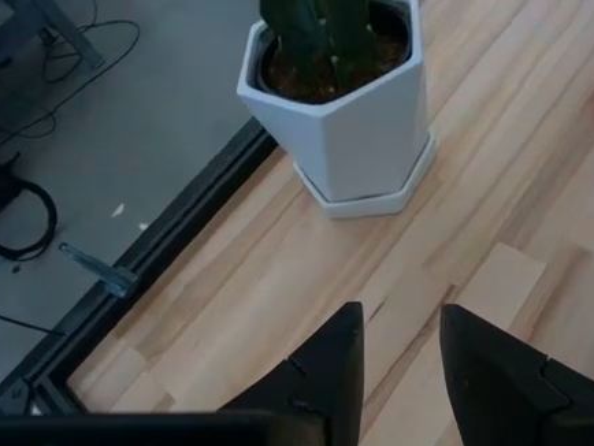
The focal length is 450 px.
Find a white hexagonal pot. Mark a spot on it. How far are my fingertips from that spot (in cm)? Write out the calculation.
Where the fingertips would meet: pixel (402, 328), depth ≈ 11.0 cm
White hexagonal pot: pixel (356, 138), depth ≈ 30.7 cm
Forward = object depth - fingertip depth = 30.7 - 11.0 = 19.7 cm
Right of the fingertips ≈ -1.3 cm
Down from the fingertips ≈ -9.6 cm
Straight-line distance = sqrt(forward^2 + right^2 + down^2) = sqrt(19.7^2 + (-1.3)^2 + (-9.6)^2) = 22.0 cm
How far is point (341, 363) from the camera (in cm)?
7.3
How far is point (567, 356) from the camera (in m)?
0.301
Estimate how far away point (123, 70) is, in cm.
220.7
